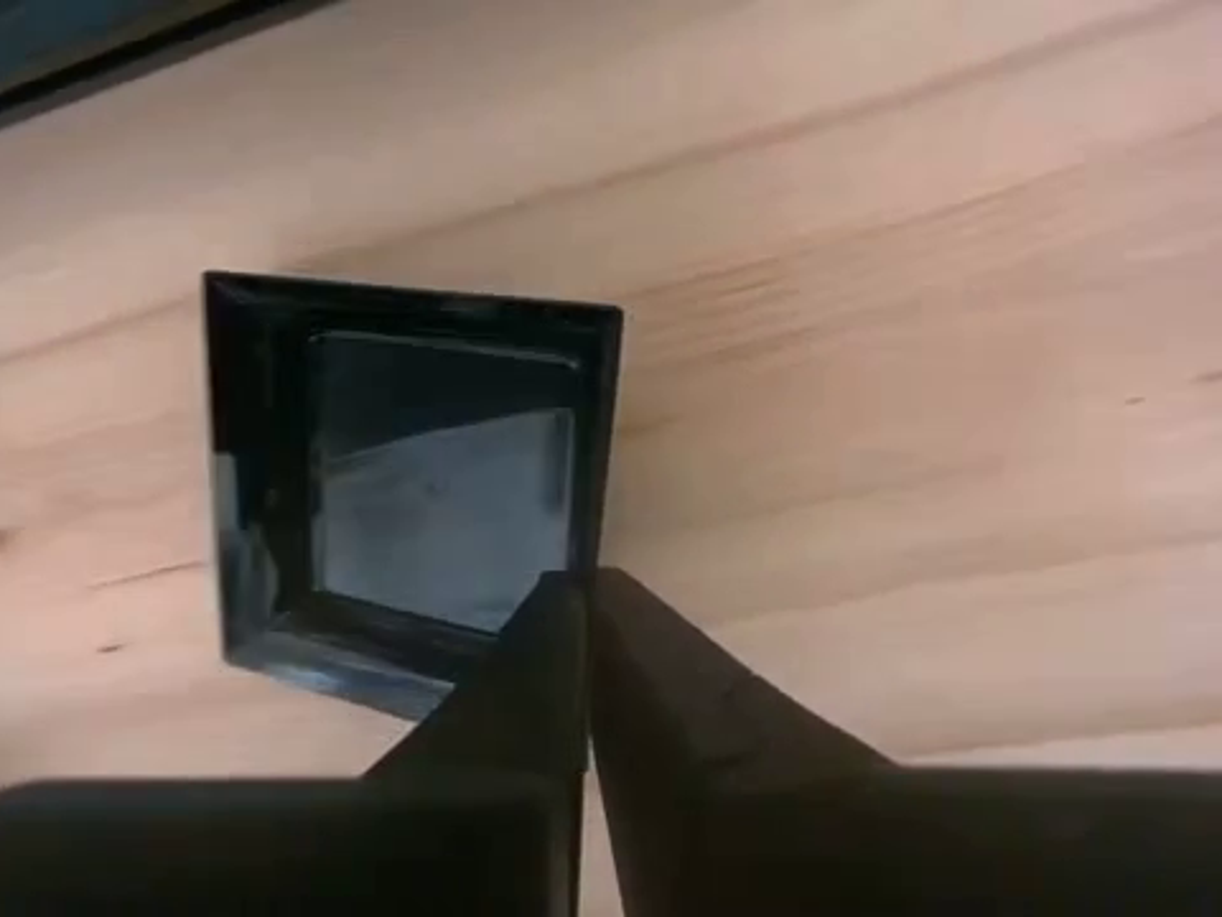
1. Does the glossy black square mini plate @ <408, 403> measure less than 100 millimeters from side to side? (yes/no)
yes
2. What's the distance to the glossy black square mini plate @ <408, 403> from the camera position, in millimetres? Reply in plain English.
It's roughly 125 millimeters from the lens.
